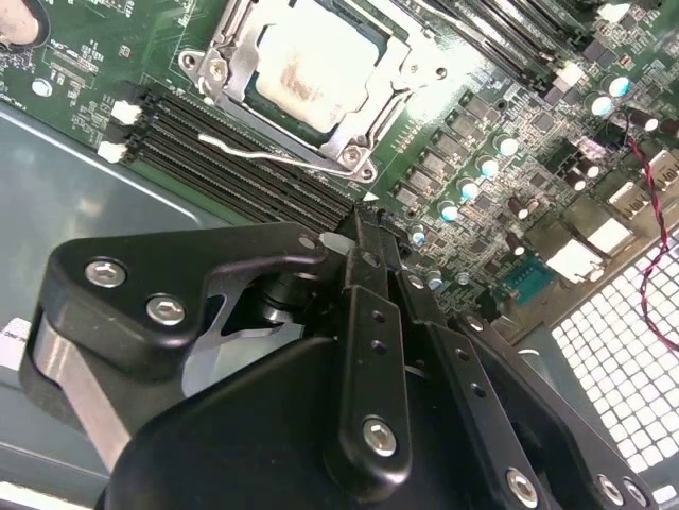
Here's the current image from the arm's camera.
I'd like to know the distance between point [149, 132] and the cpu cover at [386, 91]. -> 10.9 cm
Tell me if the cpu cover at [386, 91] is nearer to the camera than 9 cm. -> no
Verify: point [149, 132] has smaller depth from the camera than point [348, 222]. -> no
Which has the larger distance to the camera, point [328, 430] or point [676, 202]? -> point [676, 202]
